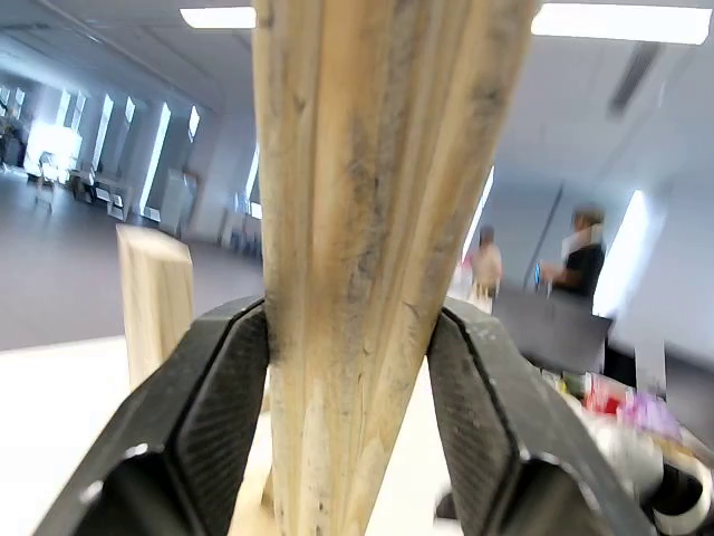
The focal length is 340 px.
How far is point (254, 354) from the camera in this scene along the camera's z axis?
0.255ft

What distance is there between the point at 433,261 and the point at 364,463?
68mm

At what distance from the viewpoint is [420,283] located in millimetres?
72

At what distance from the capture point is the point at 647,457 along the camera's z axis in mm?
301

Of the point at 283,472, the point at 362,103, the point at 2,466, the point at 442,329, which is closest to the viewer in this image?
the point at 362,103

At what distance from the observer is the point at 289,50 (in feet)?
0.184

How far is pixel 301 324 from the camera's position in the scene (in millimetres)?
80

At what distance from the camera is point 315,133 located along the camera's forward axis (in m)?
0.061

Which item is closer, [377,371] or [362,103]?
[362,103]

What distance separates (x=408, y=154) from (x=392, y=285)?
2.6cm

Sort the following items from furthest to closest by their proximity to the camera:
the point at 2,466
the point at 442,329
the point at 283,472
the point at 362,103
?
the point at 2,466 → the point at 283,472 → the point at 442,329 → the point at 362,103

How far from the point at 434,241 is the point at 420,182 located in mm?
12

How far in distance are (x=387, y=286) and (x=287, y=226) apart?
0.024 m

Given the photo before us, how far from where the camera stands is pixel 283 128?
0.061m

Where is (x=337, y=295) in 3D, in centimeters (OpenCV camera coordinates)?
(-0.4, 0.2, 7.3)

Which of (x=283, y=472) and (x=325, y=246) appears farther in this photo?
(x=283, y=472)

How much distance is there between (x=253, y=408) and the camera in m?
0.076

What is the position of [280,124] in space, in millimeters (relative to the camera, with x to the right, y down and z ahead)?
(-14, -29, 61)

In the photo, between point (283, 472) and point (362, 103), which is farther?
point (283, 472)

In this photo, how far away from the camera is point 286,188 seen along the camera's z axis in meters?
0.066

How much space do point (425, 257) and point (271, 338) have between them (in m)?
0.044

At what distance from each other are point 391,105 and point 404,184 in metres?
0.013

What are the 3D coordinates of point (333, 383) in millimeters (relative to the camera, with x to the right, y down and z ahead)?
(-6, 25, 87)
